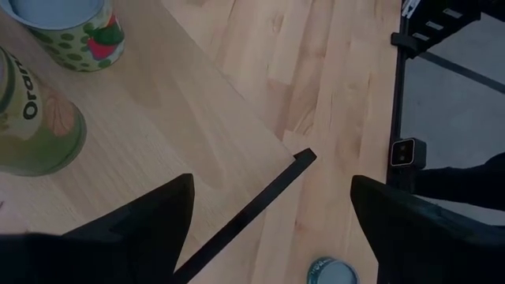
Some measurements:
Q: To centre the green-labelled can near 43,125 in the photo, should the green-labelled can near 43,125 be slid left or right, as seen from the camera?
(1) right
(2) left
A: 1
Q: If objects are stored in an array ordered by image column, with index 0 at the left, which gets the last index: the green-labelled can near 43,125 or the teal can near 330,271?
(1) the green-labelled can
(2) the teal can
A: 2
